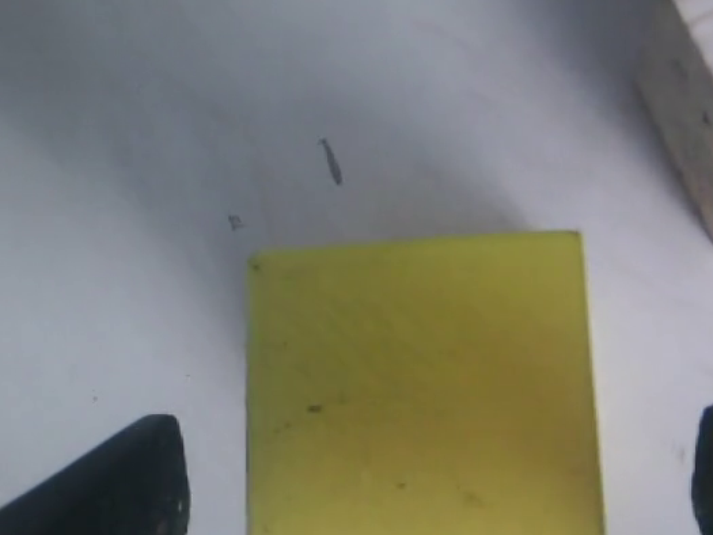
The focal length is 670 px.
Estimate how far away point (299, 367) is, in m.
0.117
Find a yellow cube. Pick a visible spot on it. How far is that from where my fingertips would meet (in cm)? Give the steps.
Where the fingertips would meet: at (441, 459), depth ~ 12.0 cm
Yellow cube: at (424, 471), depth ~ 11.0 cm
Forward = object depth - fingertip depth = 11.0 - 12.0 = -1.0 cm
Right of the fingertips ~ -0.3 cm
Down from the fingertips ~ -0.1 cm
Straight-line distance = sqrt(forward**2 + right**2 + down**2) = sqrt((-1.0)**2 + (-0.3)**2 + (-0.1)**2) = 1.0 cm
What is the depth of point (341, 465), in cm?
11.3
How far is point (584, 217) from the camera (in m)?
0.171
